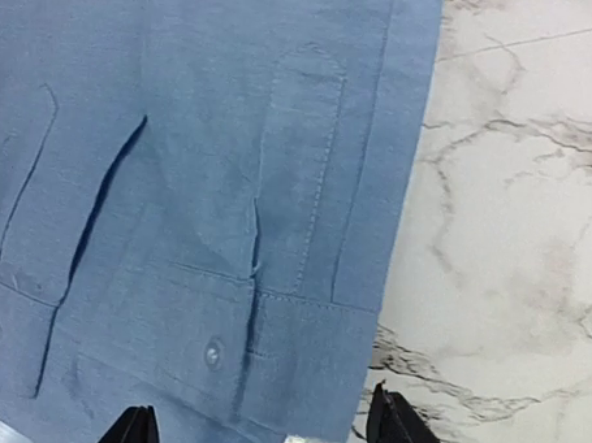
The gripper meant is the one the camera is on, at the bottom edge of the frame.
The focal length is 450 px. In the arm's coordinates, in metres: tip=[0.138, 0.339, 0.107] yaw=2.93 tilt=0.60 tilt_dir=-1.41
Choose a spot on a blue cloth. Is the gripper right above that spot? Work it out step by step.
Blue cloth: pixel (169, 179)
Where the gripper would land: (300, 347)
Gap right in the image ≈ -0.057 m
Gap up in the image ≈ 0.071 m
Image right, in the arm's axes = (cos(yaw), sin(yaw)) = (cos(2.93), sin(2.93)) = (-0.978, 0.210)
Image up, in the arm's axes = (-sin(yaw), cos(yaw)) = (-0.210, -0.978)
Move = gap right × image right + gap up × image up = -0.057 × (-0.978, 0.210) + 0.071 × (-0.210, -0.978) = (0.041, -0.081) m
Target = tip + move = (0.138, 0.339) + (0.041, -0.081) = (0.179, 0.258) m
Distance to move = √(0.041² + (-0.081)²) = 0.091 m
Lined up (within 0.02 m)? 0.091 ≥ 0.02, so no
